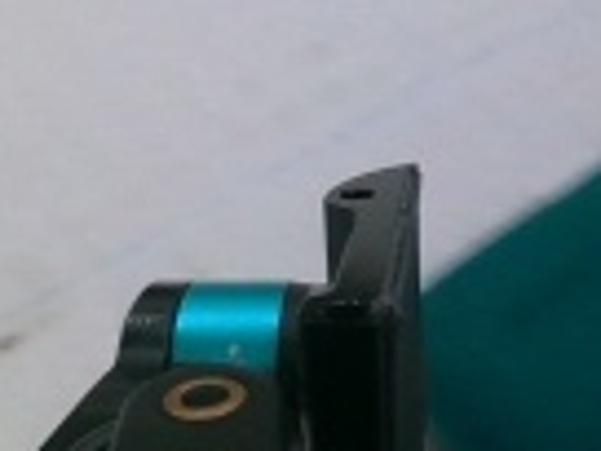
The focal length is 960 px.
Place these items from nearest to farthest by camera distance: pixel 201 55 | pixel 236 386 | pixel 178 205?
pixel 236 386 < pixel 178 205 < pixel 201 55

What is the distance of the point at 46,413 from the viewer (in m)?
0.159

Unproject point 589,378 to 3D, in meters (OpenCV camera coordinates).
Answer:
(0.046, 0.025, 0.149)

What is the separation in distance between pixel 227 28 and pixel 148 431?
146 millimetres

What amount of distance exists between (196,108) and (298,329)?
0.115 meters

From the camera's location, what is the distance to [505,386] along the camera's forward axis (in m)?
0.149

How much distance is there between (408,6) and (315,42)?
0.073 ft

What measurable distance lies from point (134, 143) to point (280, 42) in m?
0.038

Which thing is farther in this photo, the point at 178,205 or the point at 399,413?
the point at 178,205

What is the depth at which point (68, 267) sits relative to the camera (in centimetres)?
17.5

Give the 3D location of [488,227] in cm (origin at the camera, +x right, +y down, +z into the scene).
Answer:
(3.5, 0.0, 17.3)

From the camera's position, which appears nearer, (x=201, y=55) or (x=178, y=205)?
(x=178, y=205)

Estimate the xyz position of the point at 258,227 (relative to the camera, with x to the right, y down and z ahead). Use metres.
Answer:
(-0.007, 0.000, 0.177)

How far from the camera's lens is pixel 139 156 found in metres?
0.188

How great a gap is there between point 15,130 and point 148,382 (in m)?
0.127

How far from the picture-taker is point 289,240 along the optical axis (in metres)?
0.175

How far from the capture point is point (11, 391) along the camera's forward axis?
0.533 ft

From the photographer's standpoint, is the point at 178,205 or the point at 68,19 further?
the point at 68,19

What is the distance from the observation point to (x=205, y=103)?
195 mm

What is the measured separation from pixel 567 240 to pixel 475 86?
44 millimetres

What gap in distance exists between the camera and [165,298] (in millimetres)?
90

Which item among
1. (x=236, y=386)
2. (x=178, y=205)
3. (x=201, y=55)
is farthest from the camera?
(x=201, y=55)

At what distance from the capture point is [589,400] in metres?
0.147
